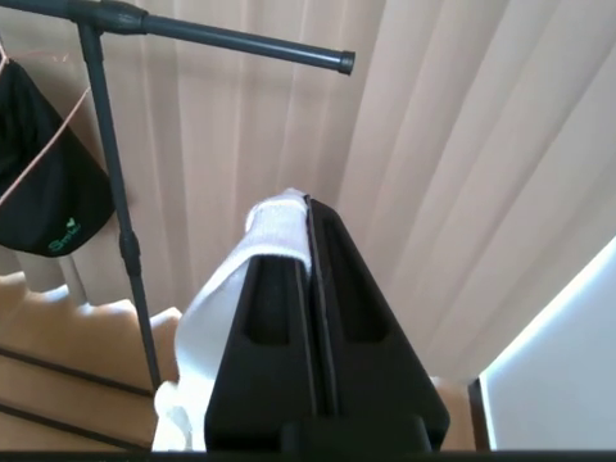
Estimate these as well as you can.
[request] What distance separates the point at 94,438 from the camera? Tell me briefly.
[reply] In camera coordinates, the point at 94,438 has a depth of 45.8 inches.
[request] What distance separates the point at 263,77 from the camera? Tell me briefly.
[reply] In camera coordinates, the point at 263,77 has a depth of 33.6 inches.
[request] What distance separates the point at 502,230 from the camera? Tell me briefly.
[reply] In camera coordinates, the point at 502,230 has a depth of 38.6 inches.
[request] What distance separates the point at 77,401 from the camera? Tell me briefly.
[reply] In camera coordinates, the point at 77,401 has a depth of 48.6 inches.
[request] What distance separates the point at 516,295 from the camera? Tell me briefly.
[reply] In camera coordinates, the point at 516,295 has a depth of 44.3 inches.
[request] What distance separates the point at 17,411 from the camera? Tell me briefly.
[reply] In camera coordinates, the point at 17,411 has a depth of 46.2 inches.
